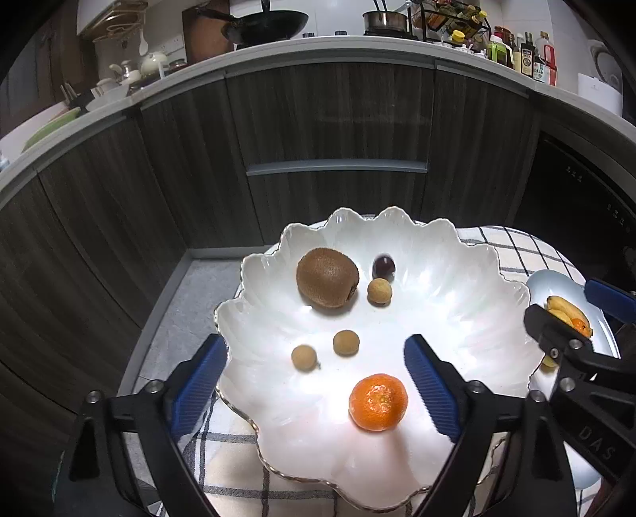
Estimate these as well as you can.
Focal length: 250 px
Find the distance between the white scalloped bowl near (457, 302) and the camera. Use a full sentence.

The white scalloped bowl near (457, 302) lies at roughly 23.9 cm from the camera.

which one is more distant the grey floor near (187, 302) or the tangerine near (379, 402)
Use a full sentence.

Between the grey floor near (187, 302) and the tangerine near (379, 402), the one lying at greater depth is the grey floor.

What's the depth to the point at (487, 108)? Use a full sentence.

Along the camera's viewing axis, the point at (487, 108) is 48.2 cm out.

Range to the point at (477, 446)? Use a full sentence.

The depth of the point at (477, 446) is 4.2 cm.

